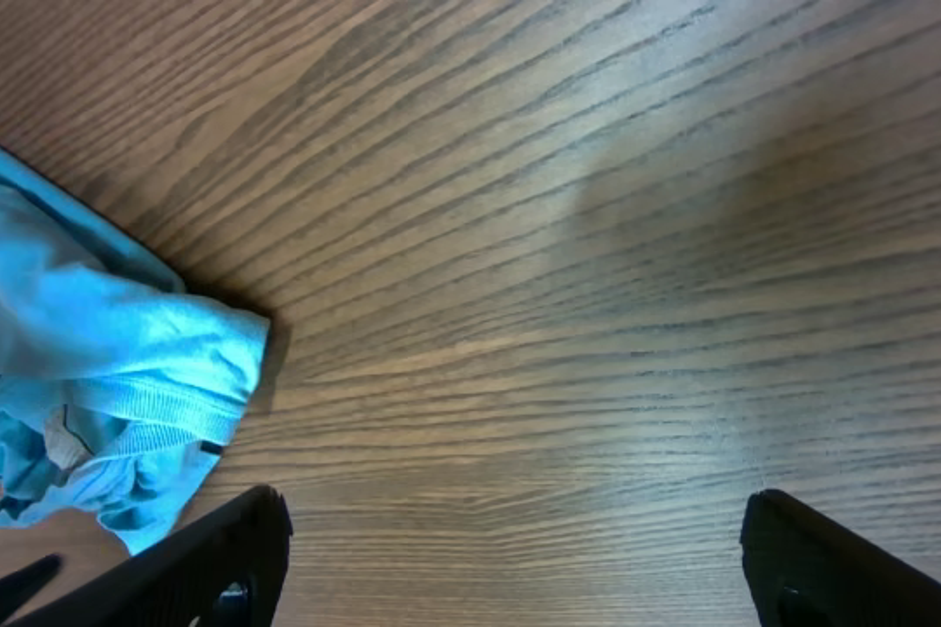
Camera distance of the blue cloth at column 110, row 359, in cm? 24.4 cm
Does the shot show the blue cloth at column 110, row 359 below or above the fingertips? above
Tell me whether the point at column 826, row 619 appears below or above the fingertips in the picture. below
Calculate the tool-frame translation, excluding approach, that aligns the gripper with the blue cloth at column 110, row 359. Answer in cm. left 17.7 cm and down 5.0 cm
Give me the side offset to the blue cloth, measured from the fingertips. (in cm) left 17.7 cm
